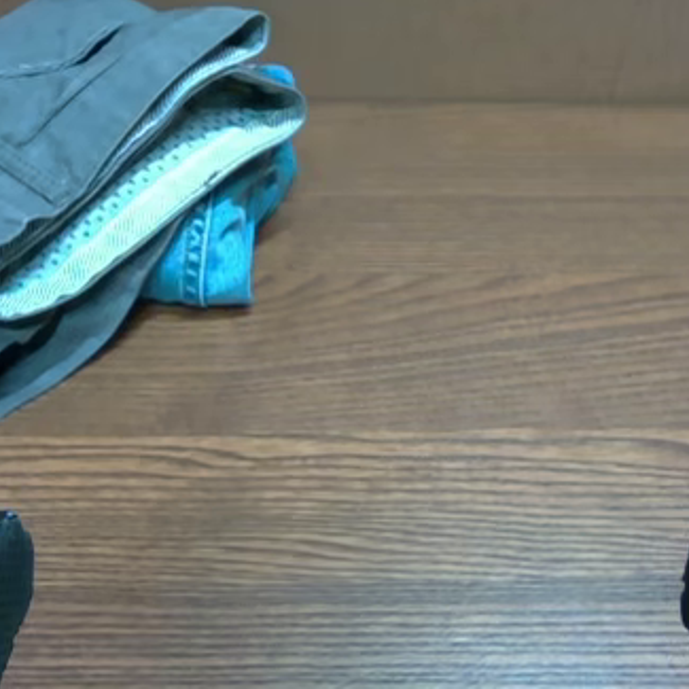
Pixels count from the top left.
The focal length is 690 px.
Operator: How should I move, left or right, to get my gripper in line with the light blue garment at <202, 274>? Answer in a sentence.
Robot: The lateral correction needed for the light blue garment at <202, 274> is to the left.
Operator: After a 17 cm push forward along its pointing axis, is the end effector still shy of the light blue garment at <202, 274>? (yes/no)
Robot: Yes
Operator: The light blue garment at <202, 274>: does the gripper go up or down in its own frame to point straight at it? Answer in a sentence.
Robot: In the gripper's own frame, the vertical direction toward the light blue garment at <202, 274> is down.
